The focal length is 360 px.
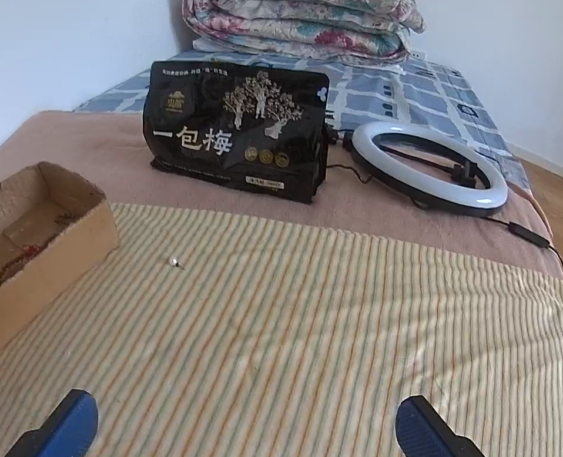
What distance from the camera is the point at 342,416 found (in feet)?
0.770

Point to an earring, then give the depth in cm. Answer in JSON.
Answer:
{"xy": [176, 262], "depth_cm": 34.0}

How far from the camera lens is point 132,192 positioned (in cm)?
43.8

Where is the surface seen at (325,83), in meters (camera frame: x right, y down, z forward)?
(0.049, -0.158, 0.370)

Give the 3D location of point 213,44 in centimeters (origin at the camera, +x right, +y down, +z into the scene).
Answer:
(-21.2, -63.4, 110.6)

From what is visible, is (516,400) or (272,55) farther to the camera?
(272,55)

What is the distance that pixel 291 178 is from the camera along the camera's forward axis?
0.417 meters

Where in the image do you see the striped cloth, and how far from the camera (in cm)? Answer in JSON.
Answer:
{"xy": [299, 350], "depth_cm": 27.6}

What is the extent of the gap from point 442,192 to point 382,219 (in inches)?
3.55

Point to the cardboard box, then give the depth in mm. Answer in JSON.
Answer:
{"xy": [4, 267], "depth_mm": 310}

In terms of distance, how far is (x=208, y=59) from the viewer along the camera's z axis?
3.485 feet

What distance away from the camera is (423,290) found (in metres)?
0.330

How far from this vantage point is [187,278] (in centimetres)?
32.8

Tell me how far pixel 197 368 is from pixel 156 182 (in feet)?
0.919

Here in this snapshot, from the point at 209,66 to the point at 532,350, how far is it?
47.0cm

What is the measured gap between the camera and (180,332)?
0.281m

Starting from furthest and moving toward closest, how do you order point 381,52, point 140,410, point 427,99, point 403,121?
point 381,52, point 427,99, point 403,121, point 140,410

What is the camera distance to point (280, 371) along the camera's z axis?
0.858ft

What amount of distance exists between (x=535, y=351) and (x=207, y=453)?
31.6cm

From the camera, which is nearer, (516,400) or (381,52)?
(516,400)
